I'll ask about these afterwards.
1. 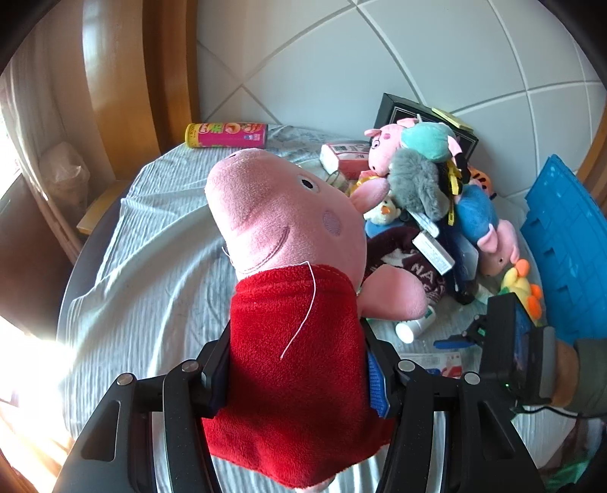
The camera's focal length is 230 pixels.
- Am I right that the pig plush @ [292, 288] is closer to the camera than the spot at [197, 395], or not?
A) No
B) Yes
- A) No
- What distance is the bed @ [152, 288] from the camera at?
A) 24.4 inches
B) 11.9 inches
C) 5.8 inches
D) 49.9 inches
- B) 11.9 inches
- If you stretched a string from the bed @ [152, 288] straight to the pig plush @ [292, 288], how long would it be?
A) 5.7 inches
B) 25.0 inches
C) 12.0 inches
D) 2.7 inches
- C) 12.0 inches
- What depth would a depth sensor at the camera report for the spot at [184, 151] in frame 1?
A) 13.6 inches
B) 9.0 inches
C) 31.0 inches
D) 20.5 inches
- D) 20.5 inches
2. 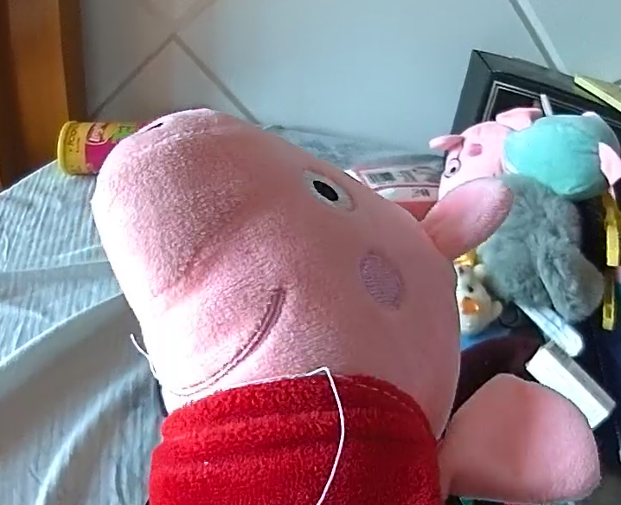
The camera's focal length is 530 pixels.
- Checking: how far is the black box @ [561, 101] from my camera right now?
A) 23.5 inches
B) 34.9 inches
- A) 23.5 inches
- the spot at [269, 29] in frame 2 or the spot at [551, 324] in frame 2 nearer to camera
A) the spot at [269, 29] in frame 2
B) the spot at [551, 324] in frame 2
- B) the spot at [551, 324] in frame 2
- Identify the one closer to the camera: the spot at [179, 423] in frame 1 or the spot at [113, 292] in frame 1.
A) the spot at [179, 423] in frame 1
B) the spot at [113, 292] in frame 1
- A) the spot at [179, 423] in frame 1
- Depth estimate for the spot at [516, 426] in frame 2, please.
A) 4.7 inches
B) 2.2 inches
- A) 4.7 inches
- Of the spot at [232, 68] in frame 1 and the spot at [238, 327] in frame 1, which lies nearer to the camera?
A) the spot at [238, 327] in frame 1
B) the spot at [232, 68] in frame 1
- A) the spot at [238, 327] in frame 1
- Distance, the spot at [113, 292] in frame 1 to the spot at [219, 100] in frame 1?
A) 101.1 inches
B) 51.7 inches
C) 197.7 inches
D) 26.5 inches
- D) 26.5 inches
